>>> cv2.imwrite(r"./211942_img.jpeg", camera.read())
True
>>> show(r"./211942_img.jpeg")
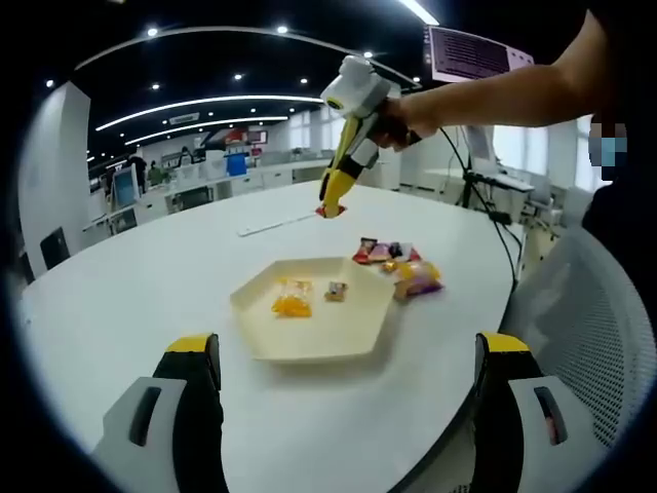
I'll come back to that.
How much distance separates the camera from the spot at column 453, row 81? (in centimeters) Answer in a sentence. The depth is 63.1 centimeters.
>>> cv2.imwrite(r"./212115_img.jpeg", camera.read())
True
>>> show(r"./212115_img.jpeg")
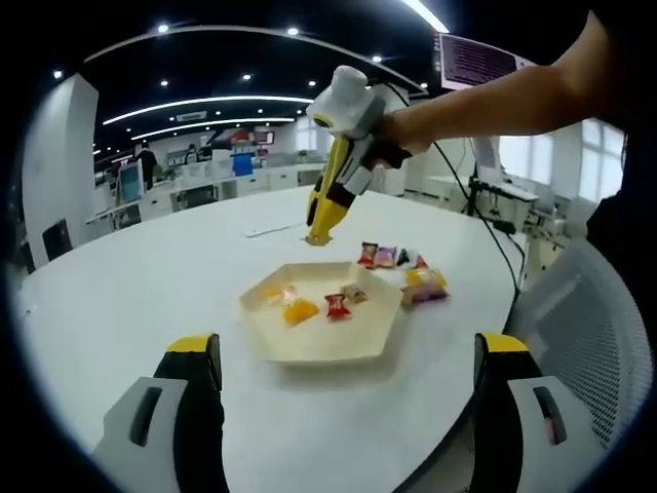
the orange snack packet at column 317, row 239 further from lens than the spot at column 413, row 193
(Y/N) N
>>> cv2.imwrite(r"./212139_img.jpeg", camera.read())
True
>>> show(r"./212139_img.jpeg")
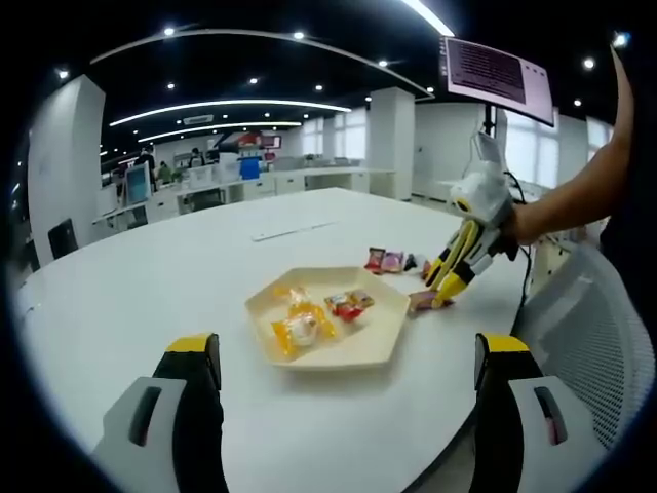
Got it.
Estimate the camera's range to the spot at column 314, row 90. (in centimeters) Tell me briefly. About 416.0 centimeters.
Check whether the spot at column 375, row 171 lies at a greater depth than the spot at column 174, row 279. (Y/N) Y
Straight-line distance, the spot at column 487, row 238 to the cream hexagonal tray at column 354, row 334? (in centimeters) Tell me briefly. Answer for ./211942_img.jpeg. Just about 49.1 centimeters.
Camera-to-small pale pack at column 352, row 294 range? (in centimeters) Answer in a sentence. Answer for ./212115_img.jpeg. It's about 31.5 centimeters away.
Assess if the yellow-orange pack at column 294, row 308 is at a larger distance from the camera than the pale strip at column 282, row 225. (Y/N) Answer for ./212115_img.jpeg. N
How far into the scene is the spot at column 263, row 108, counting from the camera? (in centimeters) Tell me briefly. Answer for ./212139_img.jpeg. About 496.2 centimeters from the camera.
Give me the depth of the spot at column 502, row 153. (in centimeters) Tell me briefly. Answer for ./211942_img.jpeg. About 308.1 centimeters.
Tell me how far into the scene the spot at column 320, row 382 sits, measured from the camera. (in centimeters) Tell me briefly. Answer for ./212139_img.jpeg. 19.7 centimeters from the camera.
